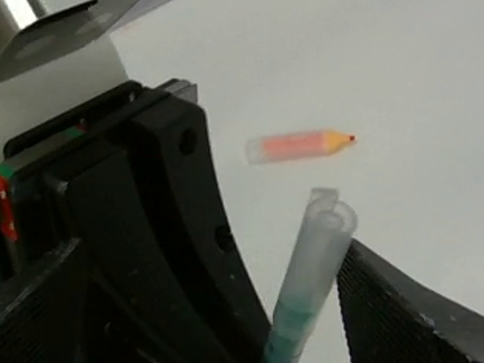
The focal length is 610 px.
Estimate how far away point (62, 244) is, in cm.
14.3
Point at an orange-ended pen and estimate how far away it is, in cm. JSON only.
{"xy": [281, 147], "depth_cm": 56.9}
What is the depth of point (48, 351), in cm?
11.7
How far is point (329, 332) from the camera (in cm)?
47.5
